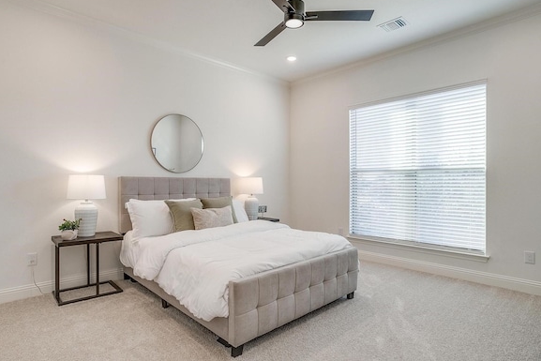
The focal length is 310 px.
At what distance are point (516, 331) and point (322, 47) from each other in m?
3.71

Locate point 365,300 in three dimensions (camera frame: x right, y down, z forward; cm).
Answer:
(95, 121, 312)

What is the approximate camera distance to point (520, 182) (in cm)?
346

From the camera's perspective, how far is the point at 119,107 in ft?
12.1

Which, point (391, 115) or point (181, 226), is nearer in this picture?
point (181, 226)

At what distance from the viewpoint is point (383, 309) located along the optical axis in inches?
114

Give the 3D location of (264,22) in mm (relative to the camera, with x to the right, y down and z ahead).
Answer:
(-70, -1808, 3566)

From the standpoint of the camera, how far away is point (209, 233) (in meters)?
3.20

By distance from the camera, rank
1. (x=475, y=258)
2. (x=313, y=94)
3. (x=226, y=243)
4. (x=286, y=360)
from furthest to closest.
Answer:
(x=313, y=94)
(x=475, y=258)
(x=226, y=243)
(x=286, y=360)

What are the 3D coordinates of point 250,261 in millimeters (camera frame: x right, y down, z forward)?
(-154, 623, 2354)

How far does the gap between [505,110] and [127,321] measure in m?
4.47

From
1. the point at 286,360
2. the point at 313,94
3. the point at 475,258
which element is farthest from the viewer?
the point at 313,94

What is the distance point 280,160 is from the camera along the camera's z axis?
574 centimetres

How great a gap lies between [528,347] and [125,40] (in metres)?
4.90

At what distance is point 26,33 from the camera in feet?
10.0

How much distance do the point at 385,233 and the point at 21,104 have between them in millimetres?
4777

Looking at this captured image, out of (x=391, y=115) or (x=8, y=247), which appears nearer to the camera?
(x=8, y=247)

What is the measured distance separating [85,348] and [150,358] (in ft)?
1.72

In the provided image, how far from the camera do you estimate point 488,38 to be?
3.70 meters

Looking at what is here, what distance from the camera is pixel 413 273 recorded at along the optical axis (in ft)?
13.4

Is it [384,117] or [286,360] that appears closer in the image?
[286,360]

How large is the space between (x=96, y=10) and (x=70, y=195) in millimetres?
2006

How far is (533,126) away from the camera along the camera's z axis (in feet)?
11.2
